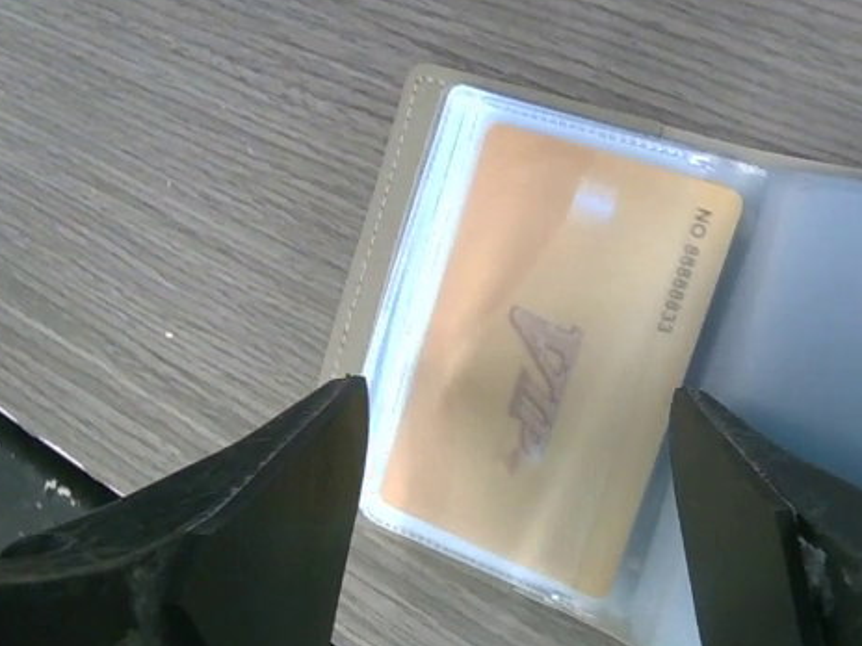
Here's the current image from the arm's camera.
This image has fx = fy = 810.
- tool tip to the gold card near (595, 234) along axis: 3.1 centimetres.
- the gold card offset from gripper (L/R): Right: 1.6 centimetres.
